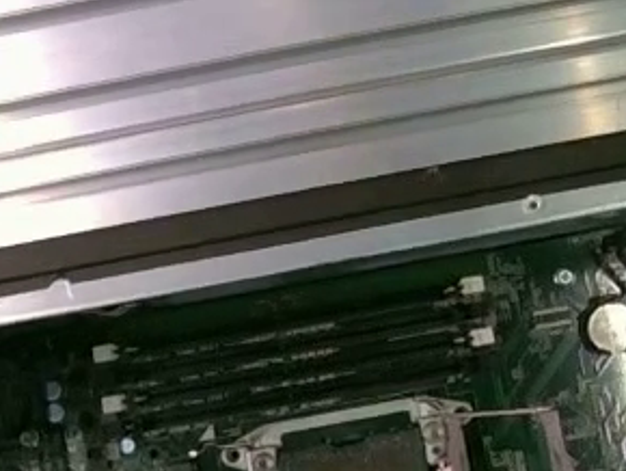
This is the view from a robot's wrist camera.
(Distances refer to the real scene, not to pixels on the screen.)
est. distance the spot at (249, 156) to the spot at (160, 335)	0.091 metres
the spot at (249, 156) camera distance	0.387 metres
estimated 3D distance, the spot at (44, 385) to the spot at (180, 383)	0.054 metres
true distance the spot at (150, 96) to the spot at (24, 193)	0.071 metres
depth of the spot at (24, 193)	0.390 metres
